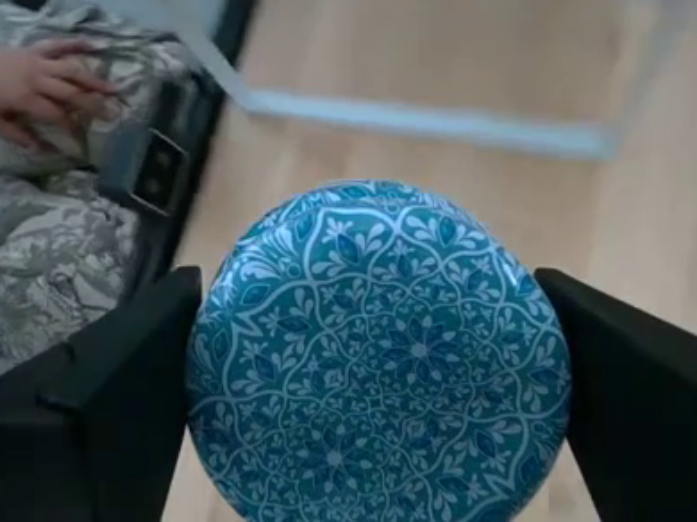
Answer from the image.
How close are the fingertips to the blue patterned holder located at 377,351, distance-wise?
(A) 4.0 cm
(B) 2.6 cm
(B) 2.6 cm
